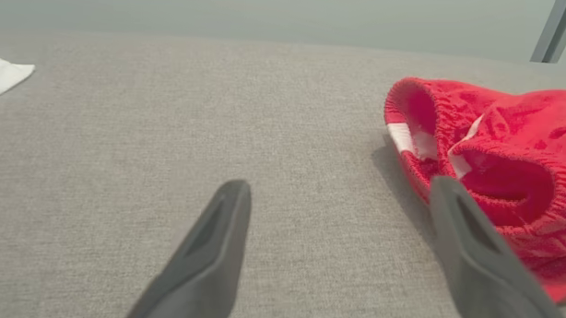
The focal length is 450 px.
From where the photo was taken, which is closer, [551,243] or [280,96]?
[551,243]

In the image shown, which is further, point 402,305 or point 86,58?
point 86,58

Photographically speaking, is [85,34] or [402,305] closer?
[402,305]

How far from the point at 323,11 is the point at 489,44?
29.9cm

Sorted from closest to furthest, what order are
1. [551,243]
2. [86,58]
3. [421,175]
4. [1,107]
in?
[551,243] < [421,175] < [1,107] < [86,58]

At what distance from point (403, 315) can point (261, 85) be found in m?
0.207

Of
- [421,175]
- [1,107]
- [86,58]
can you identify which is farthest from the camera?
[86,58]

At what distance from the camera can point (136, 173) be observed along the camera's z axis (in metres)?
0.249

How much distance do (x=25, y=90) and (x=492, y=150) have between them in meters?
0.289

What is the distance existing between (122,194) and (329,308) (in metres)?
0.118

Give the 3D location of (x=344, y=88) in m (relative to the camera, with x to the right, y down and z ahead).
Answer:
(0.048, -0.054, 0.346)

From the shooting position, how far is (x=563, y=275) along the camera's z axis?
0.190m

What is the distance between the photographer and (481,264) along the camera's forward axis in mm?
75

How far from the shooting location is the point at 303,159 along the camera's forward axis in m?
0.266

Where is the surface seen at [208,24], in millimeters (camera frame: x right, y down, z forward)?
(-110, -205, 706)

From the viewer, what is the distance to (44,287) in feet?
0.634

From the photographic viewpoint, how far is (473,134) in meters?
0.222

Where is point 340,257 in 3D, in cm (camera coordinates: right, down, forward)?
(2.7, 4.6, 21.1)

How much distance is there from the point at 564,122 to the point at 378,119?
12.2cm

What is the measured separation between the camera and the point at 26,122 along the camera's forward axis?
0.281 meters

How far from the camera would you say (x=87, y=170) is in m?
0.248

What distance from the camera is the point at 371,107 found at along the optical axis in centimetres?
32.2

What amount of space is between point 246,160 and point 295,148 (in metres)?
0.031
